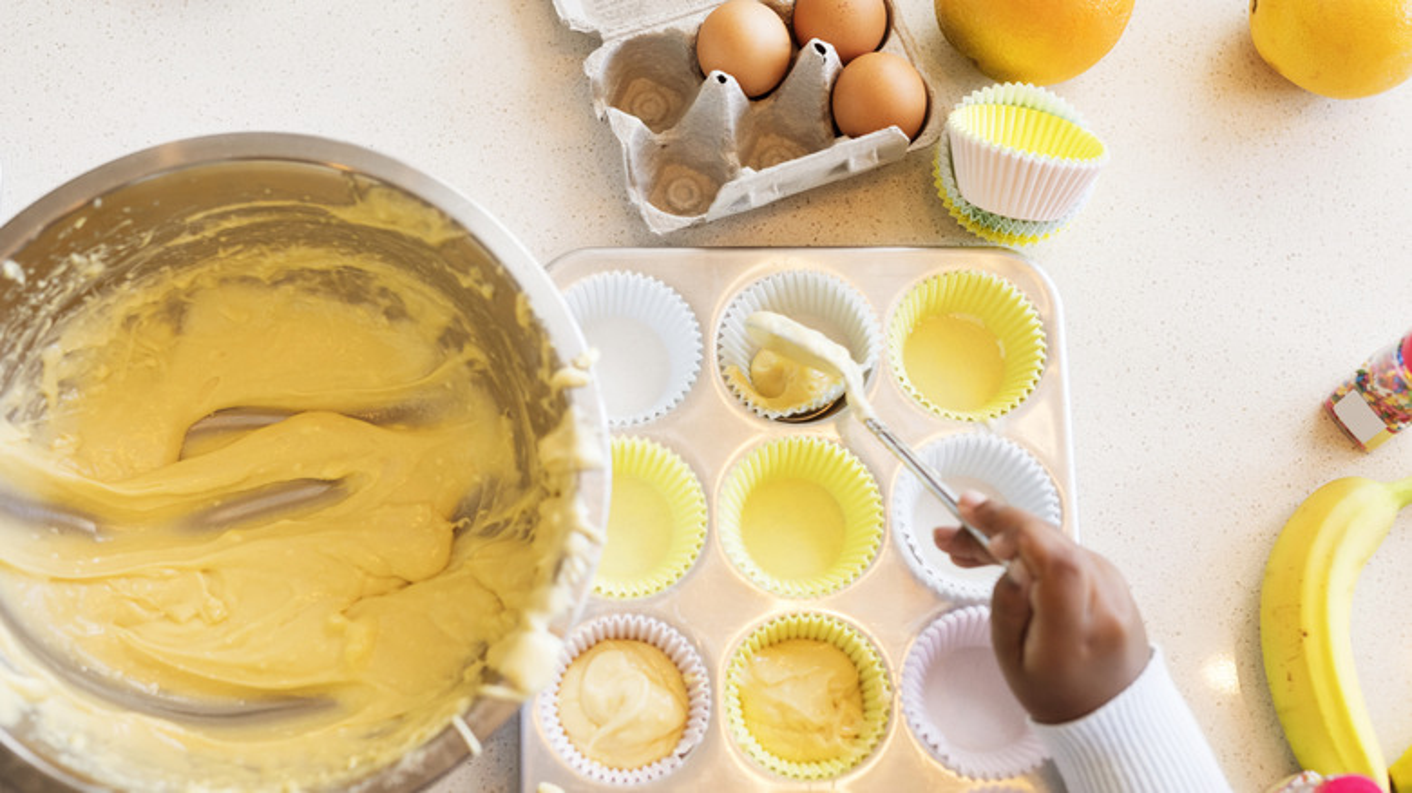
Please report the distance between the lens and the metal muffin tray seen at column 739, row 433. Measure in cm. The metal muffin tray seen at column 739, row 433 sits about 60.5 centimeters away.
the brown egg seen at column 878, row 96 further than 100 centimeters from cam No
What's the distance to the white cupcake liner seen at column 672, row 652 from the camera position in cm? Somewhere near 58.4 centimeters.
